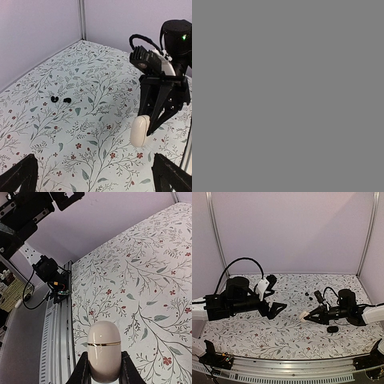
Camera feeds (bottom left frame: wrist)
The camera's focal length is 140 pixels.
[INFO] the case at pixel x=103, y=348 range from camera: 0.072 metres
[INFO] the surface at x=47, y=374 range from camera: 0.297 metres
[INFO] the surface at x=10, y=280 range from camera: 1.166 metres
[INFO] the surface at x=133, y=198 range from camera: 0.591 metres
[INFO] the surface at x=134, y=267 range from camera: 0.397 metres
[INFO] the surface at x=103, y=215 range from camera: 0.630 metres
